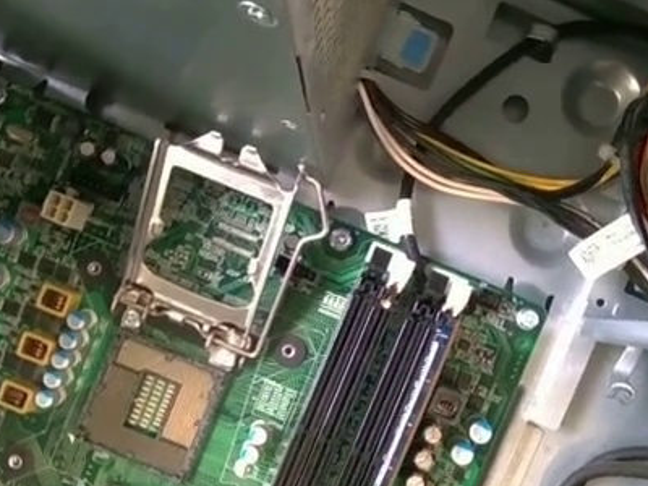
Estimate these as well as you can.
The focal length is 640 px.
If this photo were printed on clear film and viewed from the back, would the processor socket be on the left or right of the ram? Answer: Right.
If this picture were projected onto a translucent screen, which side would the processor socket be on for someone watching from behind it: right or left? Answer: Right.
